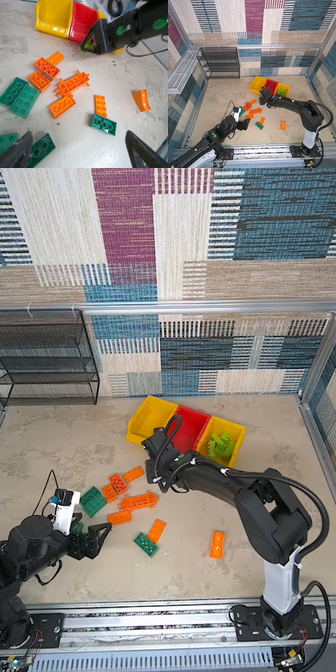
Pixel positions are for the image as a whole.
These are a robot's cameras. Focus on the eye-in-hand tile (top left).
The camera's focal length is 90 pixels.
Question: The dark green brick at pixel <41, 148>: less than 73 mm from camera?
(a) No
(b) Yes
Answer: (a)

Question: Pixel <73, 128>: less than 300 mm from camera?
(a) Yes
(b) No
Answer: (a)

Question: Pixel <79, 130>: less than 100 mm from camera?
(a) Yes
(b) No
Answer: (b)

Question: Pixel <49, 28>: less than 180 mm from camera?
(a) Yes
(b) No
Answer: (b)

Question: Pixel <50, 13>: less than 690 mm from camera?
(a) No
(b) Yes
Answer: (b)

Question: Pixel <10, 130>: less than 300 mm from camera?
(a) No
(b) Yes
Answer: (b)

